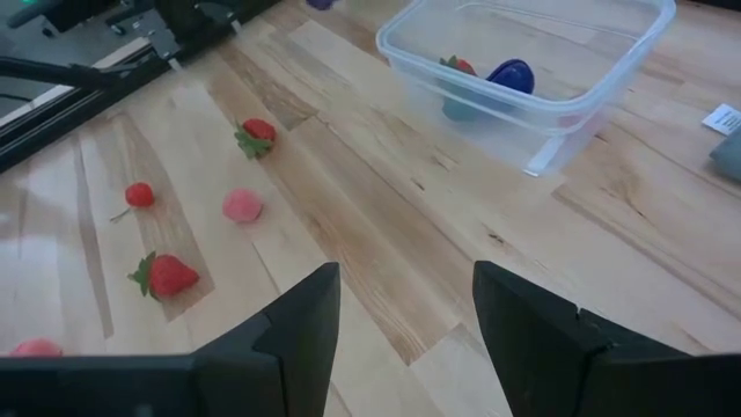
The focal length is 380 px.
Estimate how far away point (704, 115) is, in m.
0.275
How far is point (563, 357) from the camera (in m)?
0.064
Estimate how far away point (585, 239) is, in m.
0.248
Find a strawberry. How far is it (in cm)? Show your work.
Pixel: (163, 277)
Edges: (148, 256), (177, 293)
Span in pixels = √((177 − 148)² + (293 − 256)²) = 47 px
Physical span ≈ 3.9 cm
Distance from the camera = focal length × physical span / span in pixels = 380 × 3.9 / 47 = 31.5 cm
